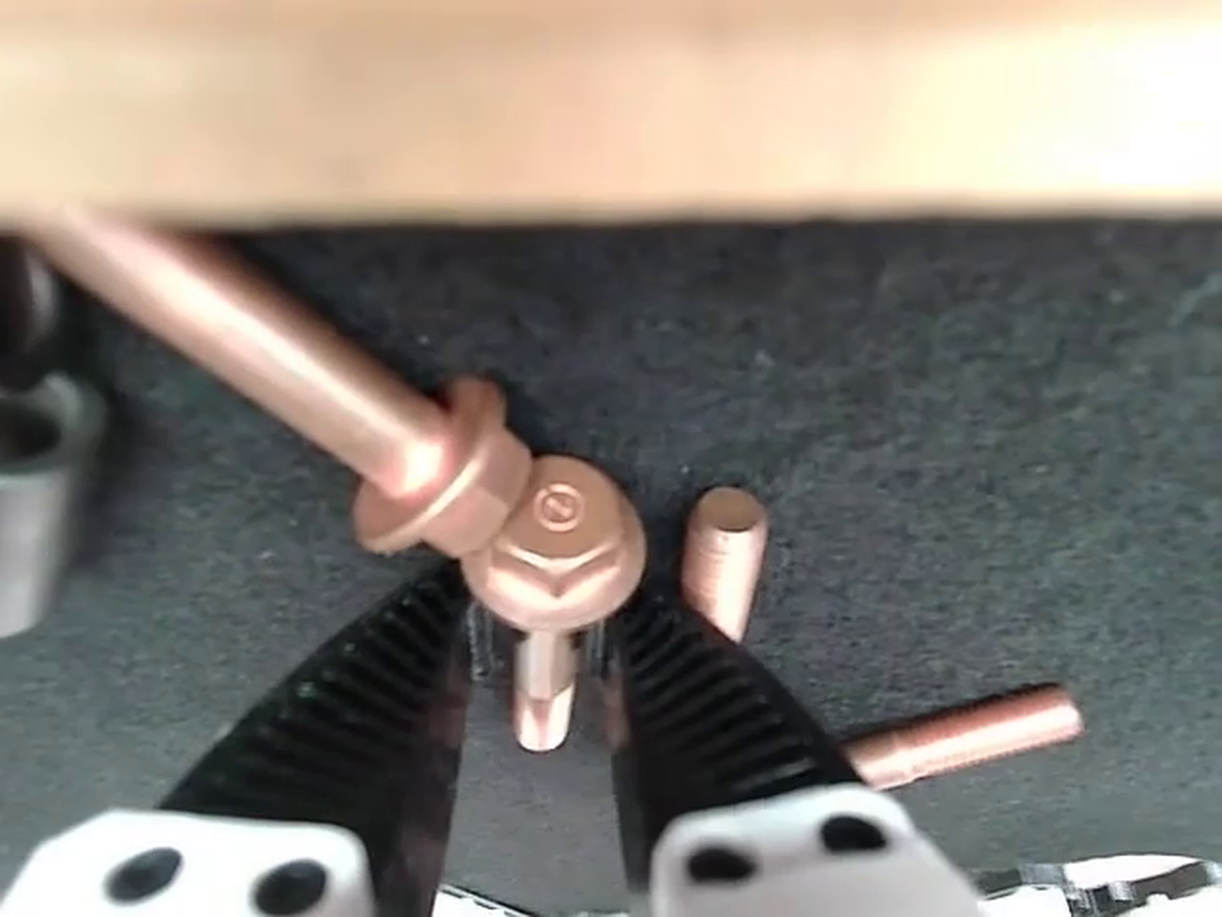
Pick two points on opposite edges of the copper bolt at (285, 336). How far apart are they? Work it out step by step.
Physical size ≈ 4.2 cm
Edges: (169, 231), (498, 528)
Size in the image = sqrt((498 - 169)^2 + (528 - 231)^2) = 443 px
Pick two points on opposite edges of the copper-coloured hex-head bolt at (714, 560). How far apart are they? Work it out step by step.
Physical size ≈ 1.0 cm
Edges: (683, 554), (760, 569)
Size in the image = sqrt((760 - 683)^2 + (569 - 554)^2) = 78 px
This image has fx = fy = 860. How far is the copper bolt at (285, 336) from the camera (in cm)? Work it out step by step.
Distance from the camera = focal length * physical size / size in the image = 860 * 4.2 / 443 = 8.2 cm
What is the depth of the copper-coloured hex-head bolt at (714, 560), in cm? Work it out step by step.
Distance from the camera = focal length * physical size / size in the image = 860 * 1.0 / 78 = 11.0 cm
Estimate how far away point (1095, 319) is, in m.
0.085
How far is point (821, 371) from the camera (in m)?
0.092
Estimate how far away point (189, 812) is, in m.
0.081
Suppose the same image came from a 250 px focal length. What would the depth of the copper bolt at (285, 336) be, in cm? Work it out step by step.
Distance from the camera = focal length * physical size / size in the image = 250 * 4.2 / 443 = 2.4 cm
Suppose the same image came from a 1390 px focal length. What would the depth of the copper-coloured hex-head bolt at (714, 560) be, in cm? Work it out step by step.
Distance from the camera = focal length * physical size / size in the image = 1390 * 1.0 / 78 = 17.8 cm
